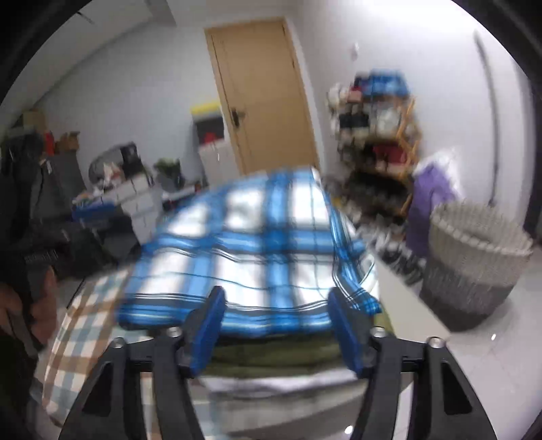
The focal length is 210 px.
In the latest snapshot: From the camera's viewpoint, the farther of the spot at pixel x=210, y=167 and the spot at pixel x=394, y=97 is the spot at pixel x=210, y=167.
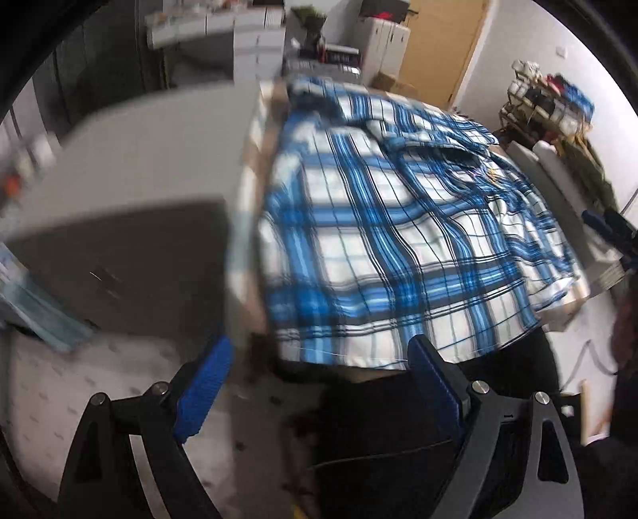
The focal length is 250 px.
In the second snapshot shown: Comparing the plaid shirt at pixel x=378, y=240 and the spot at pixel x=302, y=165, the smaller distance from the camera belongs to the plaid shirt at pixel x=378, y=240.
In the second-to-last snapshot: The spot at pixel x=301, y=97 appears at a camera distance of 6 feet.
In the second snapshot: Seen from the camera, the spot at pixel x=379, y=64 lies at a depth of 4 feet.
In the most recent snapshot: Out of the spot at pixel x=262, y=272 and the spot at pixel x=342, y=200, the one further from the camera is the spot at pixel x=342, y=200.
